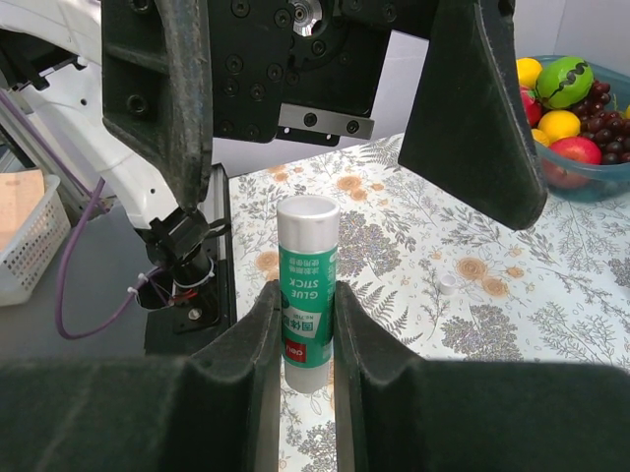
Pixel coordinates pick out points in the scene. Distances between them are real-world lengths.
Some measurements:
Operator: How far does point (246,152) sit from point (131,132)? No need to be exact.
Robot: 72cm
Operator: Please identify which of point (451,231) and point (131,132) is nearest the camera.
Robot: point (131,132)
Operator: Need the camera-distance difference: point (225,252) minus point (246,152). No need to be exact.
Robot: -18cm
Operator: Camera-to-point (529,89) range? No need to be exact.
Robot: 67cm
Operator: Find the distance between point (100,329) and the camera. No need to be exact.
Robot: 57cm
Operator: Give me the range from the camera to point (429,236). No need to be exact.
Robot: 59cm
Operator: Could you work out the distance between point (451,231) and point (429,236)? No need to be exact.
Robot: 3cm
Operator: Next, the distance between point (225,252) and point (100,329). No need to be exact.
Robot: 22cm
